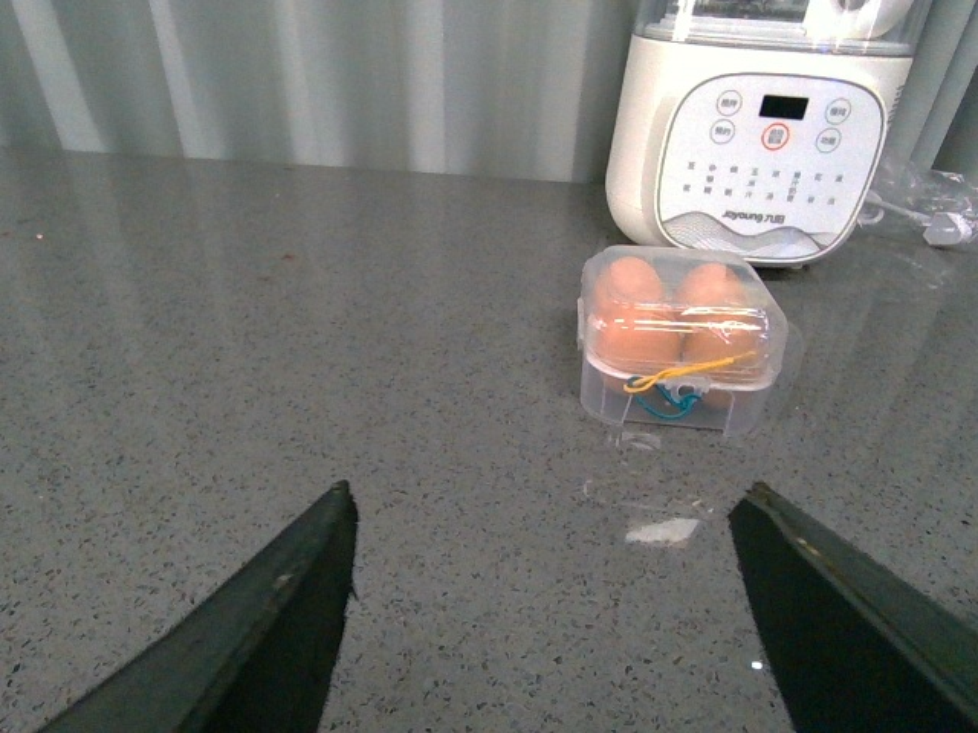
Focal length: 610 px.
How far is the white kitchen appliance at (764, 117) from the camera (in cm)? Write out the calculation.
Real span ~ 19.4 cm
Endpoints: (622, 94), (884, 138)
Span in the image = sqrt((884 - 622)**2 + (138 - 94)**2) = 266 px
Depth = focal length * real span / span in the image = 610 * 19.4 / 266 = 44.5 cm
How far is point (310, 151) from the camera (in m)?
0.74
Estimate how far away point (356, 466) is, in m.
0.28
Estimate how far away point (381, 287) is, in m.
0.46
